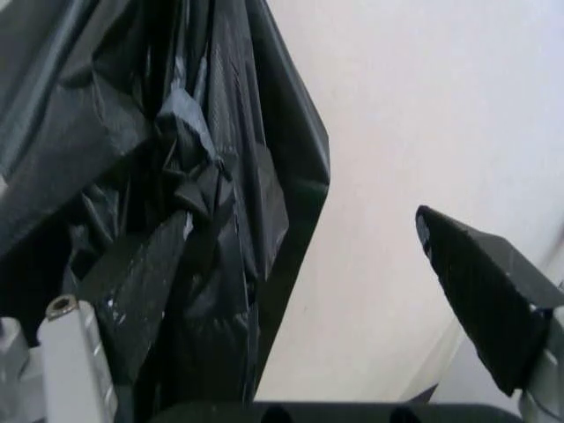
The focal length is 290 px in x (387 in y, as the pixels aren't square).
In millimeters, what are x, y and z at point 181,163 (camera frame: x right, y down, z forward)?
(-46, -17, 133)

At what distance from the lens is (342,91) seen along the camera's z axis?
1.029 ft

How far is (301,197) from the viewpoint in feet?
0.812

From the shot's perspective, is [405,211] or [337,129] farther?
[405,211]

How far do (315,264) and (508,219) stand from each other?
1.962 feet

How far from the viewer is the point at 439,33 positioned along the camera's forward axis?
350mm

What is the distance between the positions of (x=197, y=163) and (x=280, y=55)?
4.39 inches

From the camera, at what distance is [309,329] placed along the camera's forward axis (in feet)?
1.537

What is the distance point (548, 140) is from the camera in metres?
0.635

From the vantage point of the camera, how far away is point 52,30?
0.121m

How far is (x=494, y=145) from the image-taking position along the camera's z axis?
0.533 metres

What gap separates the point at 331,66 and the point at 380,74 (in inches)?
2.84

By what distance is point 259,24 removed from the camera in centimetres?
20.1

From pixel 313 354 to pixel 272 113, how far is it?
0.381m

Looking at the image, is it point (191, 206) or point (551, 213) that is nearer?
point (191, 206)

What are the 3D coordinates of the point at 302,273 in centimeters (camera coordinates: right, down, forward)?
(3.2, 6.4, 40.1)

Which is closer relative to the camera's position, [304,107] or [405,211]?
[304,107]
